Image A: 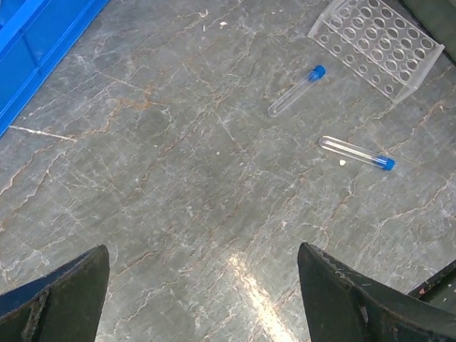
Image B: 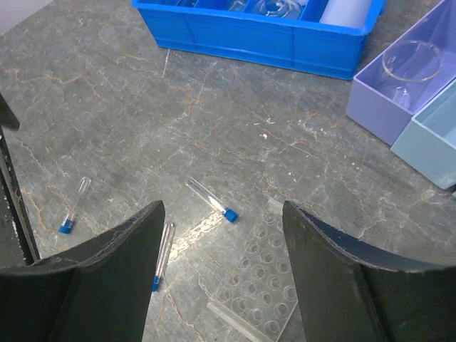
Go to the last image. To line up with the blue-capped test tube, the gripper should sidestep left.
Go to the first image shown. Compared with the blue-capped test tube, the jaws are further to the left in the image.
